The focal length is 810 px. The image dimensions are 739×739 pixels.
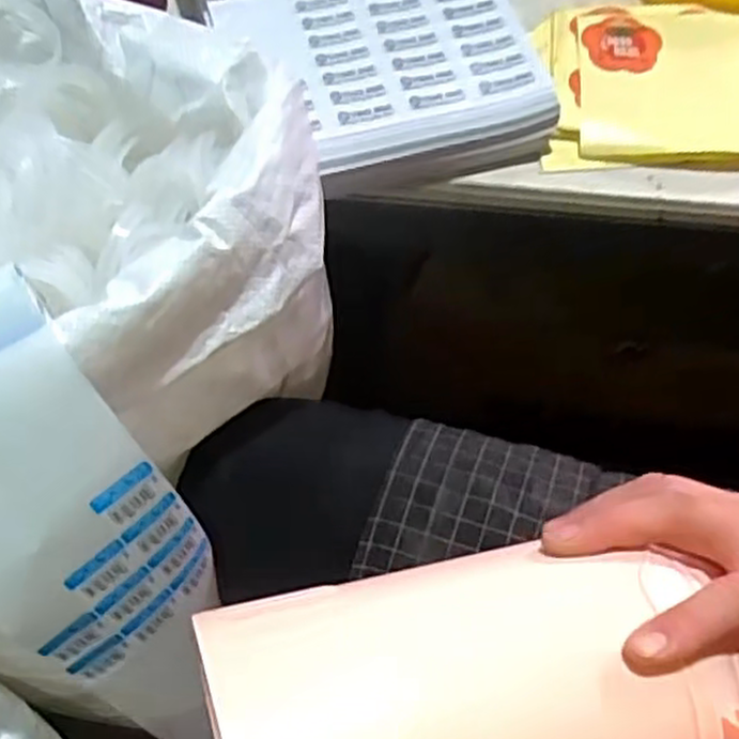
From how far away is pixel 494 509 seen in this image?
463 millimetres

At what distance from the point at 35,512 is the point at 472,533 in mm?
235

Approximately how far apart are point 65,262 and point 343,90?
22.9 centimetres

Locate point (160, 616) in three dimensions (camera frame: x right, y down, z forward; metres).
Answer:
(-0.119, 0.142, 0.442)

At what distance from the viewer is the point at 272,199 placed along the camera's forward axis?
0.438 m

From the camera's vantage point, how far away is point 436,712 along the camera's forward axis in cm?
27.3

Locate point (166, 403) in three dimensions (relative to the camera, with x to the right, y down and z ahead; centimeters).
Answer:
(-11.2, 2.1, 44.3)

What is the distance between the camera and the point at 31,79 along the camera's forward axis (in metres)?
0.538

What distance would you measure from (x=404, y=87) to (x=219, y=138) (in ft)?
0.487

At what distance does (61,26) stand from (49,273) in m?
0.173

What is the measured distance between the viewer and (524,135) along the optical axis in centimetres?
58.2

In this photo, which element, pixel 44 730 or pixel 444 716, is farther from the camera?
pixel 44 730

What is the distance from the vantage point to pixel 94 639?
417mm

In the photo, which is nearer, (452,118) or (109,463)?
(109,463)

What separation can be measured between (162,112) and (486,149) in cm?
21.2

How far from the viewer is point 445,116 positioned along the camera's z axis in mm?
570

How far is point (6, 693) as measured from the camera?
0.589m

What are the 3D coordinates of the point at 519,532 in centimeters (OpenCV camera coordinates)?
(8.5, 9.5, 45.8)

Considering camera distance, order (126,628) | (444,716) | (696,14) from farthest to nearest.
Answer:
1. (696,14)
2. (126,628)
3. (444,716)

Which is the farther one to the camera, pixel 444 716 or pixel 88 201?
pixel 88 201

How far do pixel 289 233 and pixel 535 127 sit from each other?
21.8cm

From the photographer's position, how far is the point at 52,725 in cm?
59.8

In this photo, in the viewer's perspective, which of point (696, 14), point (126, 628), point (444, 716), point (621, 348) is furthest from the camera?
point (621, 348)
